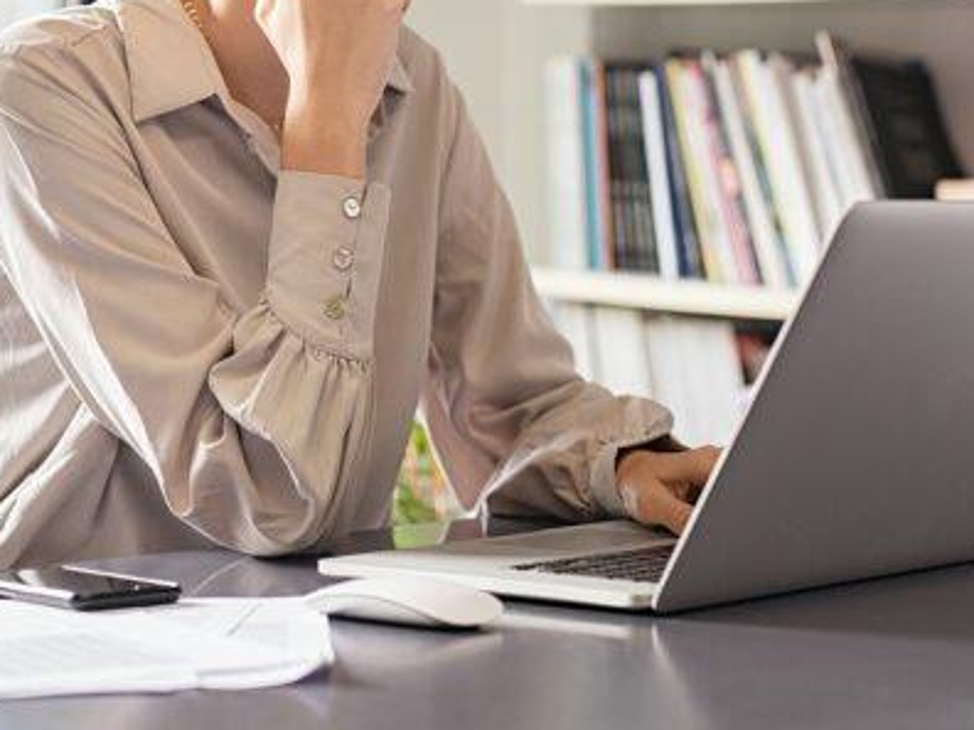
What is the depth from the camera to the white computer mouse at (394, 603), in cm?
110.5
